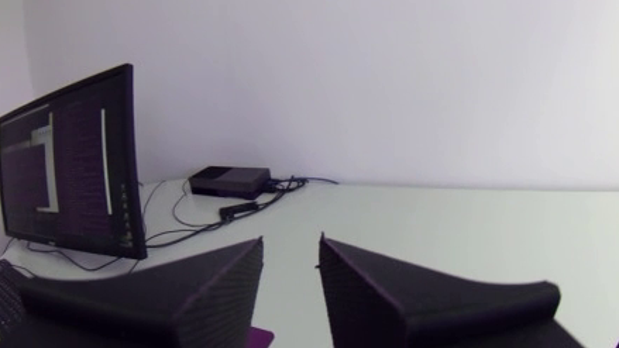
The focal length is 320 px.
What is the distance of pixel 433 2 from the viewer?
2.152ft

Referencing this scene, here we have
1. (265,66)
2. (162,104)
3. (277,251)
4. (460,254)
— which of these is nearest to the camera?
(460,254)

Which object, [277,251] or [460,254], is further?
[277,251]

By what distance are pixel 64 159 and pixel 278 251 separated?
521 mm

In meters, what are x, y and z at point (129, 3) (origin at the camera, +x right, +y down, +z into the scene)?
(-0.693, -0.659, 0.970)

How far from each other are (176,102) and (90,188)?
59.4 cm

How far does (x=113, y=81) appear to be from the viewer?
51.5 cm

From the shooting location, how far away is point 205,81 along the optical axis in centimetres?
98.3

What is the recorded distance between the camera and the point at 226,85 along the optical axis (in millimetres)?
960

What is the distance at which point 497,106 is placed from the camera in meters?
0.70

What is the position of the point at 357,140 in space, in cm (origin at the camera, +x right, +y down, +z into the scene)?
(13.3, -9.3, 87.8)

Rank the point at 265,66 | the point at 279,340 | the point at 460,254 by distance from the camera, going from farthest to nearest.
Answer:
the point at 265,66, the point at 460,254, the point at 279,340

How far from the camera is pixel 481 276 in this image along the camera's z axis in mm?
480

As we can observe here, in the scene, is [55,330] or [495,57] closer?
[55,330]

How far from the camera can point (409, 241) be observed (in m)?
0.62

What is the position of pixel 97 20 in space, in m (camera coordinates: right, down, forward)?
(-0.920, -0.670, 1.061)

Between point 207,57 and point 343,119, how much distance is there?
1.573ft

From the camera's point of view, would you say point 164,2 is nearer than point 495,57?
No

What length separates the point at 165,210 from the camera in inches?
34.59

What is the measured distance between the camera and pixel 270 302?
50.4 cm

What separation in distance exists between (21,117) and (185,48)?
584mm

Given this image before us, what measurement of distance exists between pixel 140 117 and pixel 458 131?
1.16 metres

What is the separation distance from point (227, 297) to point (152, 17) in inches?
47.03
